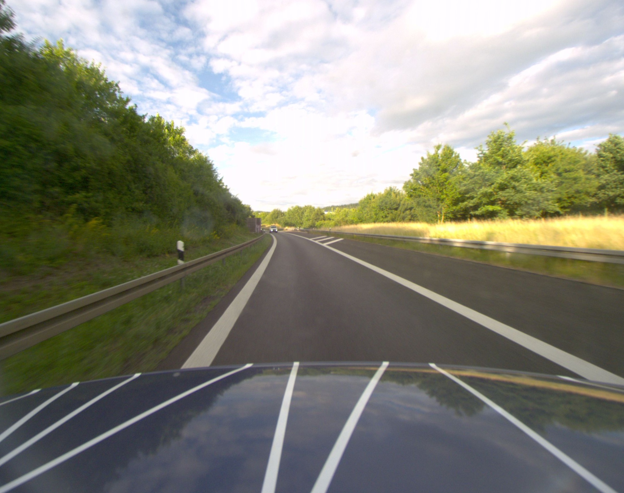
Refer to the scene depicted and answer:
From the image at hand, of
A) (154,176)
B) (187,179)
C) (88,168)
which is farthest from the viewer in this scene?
(187,179)

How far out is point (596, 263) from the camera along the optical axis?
6813 millimetres

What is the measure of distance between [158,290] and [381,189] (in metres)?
51.8

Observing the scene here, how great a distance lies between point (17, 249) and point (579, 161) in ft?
121

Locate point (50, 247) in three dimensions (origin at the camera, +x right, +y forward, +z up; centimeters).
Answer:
(-670, 637, -4)

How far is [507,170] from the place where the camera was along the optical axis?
69.0 ft

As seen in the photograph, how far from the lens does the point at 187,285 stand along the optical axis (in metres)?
7.20

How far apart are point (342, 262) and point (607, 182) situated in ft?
113

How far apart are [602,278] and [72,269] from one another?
12.9m

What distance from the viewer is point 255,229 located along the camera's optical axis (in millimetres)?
54700

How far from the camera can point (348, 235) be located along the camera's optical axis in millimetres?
30510

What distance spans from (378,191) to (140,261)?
1940 inches

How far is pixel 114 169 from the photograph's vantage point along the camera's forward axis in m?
9.50

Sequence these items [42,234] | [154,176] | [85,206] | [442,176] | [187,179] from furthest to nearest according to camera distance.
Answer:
[442,176]
[187,179]
[154,176]
[85,206]
[42,234]

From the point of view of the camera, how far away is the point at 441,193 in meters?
25.7

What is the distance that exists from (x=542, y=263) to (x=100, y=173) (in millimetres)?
14381

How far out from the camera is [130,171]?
10435 mm

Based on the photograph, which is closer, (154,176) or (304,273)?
(304,273)

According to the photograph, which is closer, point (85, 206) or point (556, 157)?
point (85, 206)

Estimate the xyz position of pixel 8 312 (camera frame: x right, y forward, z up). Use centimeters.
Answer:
(-521, 430, -113)

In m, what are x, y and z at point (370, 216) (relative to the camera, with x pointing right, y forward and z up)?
(10.78, 49.83, 5.79)

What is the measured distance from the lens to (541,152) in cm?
2585
